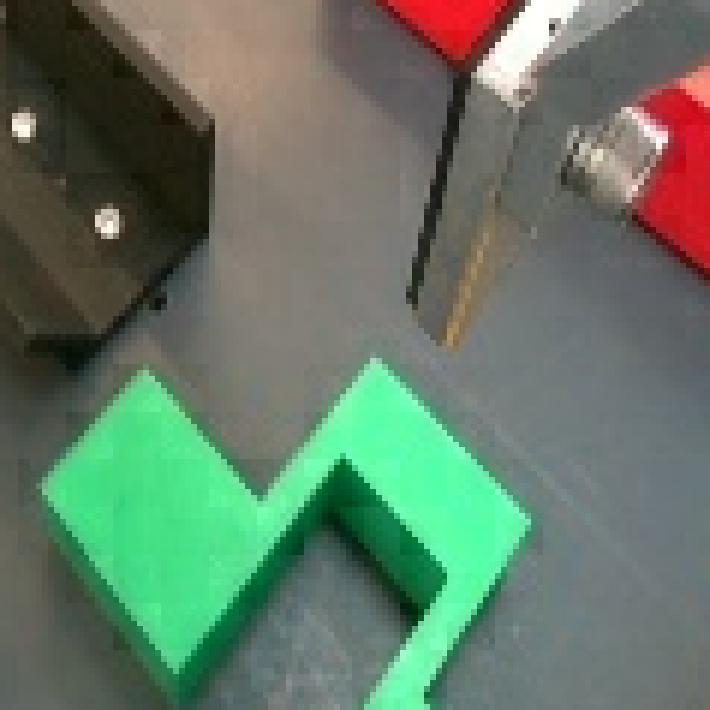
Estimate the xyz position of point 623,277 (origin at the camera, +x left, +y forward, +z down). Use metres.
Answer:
(-0.100, 0.374, -0.023)

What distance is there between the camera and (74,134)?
0.355 metres

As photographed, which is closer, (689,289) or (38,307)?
(38,307)

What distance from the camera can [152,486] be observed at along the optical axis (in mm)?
279

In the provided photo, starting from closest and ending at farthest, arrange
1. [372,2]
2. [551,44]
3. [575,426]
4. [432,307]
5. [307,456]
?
1. [551,44]
2. [432,307]
3. [307,456]
4. [575,426]
5. [372,2]

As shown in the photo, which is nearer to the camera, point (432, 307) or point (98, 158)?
point (432, 307)

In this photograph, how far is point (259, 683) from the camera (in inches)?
11.50

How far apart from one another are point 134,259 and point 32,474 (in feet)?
0.232

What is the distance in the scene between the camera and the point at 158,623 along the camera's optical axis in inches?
10.38

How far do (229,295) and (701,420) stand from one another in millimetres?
170

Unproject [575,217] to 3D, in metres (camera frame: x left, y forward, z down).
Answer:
(-0.085, 0.382, -0.041)

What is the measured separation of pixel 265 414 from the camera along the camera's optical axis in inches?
12.91

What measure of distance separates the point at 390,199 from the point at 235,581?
0.482 ft

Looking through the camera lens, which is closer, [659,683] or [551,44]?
[551,44]

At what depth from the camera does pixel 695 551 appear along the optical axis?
0.334 m

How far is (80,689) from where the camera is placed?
0.282 meters

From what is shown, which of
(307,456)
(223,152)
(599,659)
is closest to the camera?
(307,456)

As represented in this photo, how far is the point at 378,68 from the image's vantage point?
0.399 metres

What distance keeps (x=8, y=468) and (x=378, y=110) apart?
7.32 inches

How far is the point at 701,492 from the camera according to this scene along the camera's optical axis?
343 mm

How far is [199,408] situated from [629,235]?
0.578ft

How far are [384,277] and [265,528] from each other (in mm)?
106

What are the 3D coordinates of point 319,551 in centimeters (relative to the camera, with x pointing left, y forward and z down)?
(1.3, 31.2, 4.8)
